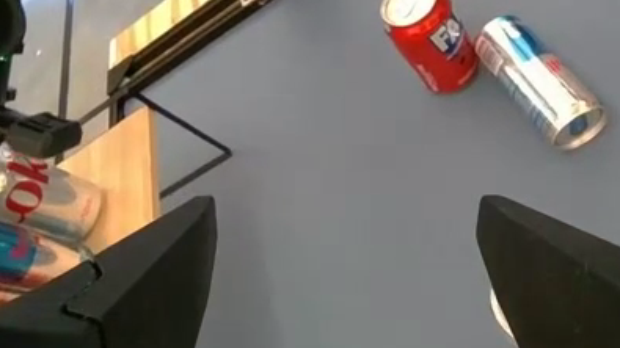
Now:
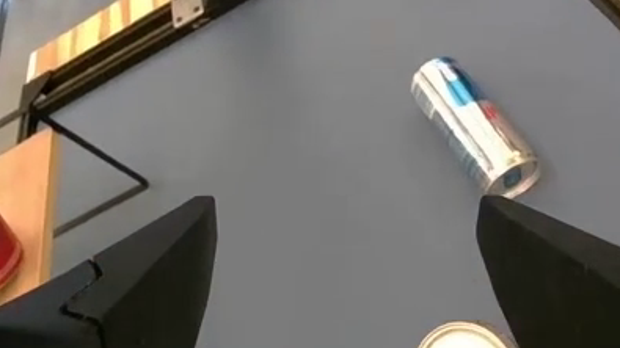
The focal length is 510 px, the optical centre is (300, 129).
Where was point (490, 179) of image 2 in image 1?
[556, 128]
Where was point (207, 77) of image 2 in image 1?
[277, 51]
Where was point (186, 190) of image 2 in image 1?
[262, 159]
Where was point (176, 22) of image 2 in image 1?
[243, 1]
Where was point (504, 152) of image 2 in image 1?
[570, 103]
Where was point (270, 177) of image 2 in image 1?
[344, 140]
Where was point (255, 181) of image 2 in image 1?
[330, 144]
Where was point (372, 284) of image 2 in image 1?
[447, 231]
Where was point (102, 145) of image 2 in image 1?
[185, 120]
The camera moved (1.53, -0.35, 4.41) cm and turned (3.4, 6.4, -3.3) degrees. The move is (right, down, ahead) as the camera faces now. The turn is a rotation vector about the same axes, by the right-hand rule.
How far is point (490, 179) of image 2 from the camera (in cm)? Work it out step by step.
Same point in image 1: (556, 128)
Lens distortion: small
With the camera's turn undone = (556, 128) rotated by (-3.4, -6.4, 3.3) degrees = (488, 170)
Parallax in y = 170 − 179 = -9 px, too small to triangulate
Depth ≈ 40.1 cm
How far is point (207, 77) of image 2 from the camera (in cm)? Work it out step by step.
Same point in image 1: (277, 51)
Lens distortion: small
With the camera's turn undone = (277, 51) rotated by (-3.4, -6.4, 3.3) degrees = (223, 78)
Parallax in x = 223 − 207 = 16 px
Pixels from centre = 223 − 300 = -77 px
Depth = (focal length × move right − pixels from centre × move ahead) / parallax = (510 × 1.53 − (-77) × 4.41) / 16 = (780.3 − (-339.57)) / 16 = 1119.87 / 16 = 70.0 cm
